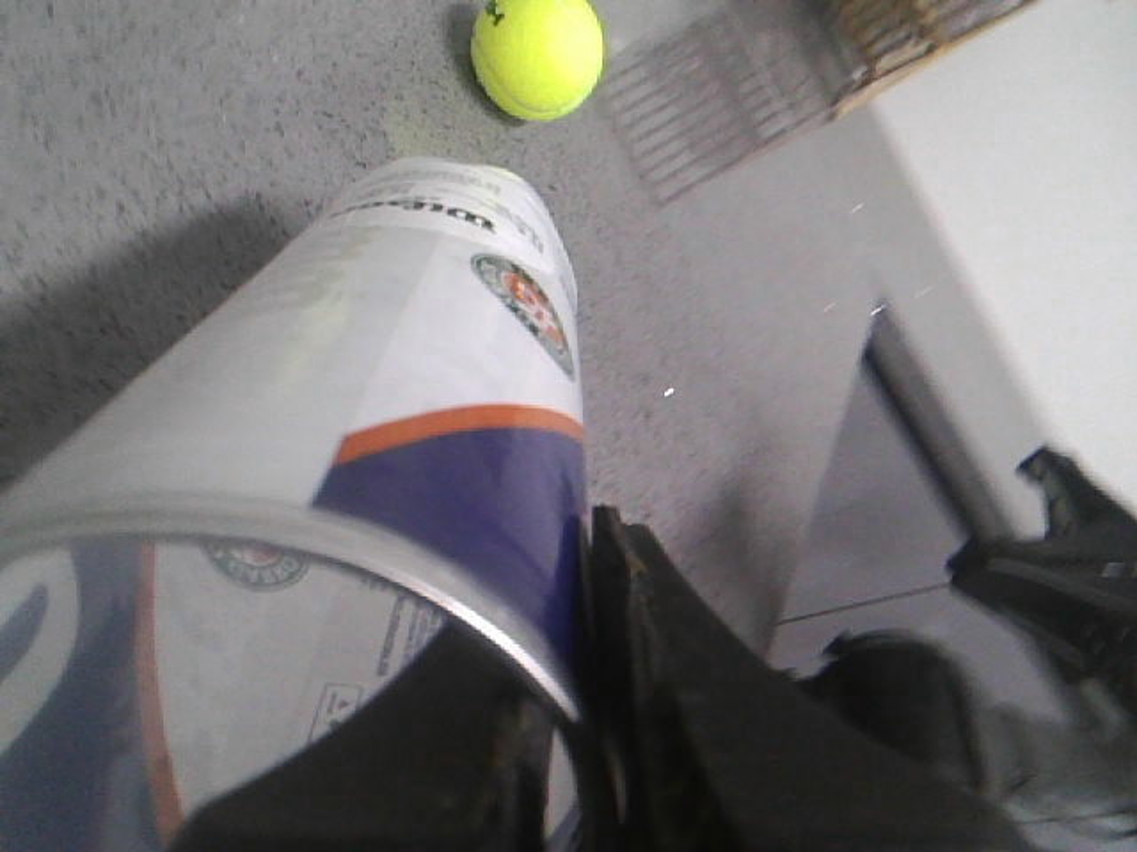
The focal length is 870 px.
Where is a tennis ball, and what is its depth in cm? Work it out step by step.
Pixel: (539, 48)
Opposite edges: (473, 60), (603, 60)
Apparent size = 603 - 473 = 130 px
Real size: about 6.3 cm
Depth = focal length * real size / apparent size = 870 * 6.3 / 130 = 42.2 cm
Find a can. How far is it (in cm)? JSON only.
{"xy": [341, 471], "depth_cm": 8.9}
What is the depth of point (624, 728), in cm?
9.0
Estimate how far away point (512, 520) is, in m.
0.098
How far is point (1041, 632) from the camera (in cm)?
34.3
